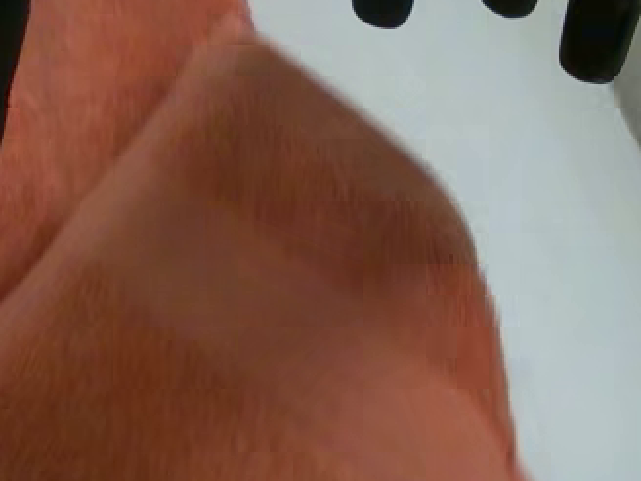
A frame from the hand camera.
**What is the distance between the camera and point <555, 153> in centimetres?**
55.6 centimetres

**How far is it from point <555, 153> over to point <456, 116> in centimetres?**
10.8 centimetres

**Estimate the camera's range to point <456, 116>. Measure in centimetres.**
49.1 centimetres

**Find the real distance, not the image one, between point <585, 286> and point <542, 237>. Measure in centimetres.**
4.3 centimetres

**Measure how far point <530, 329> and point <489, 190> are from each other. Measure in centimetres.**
9.4 centimetres

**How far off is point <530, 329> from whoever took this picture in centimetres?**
42.5 centimetres

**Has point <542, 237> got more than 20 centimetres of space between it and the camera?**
yep

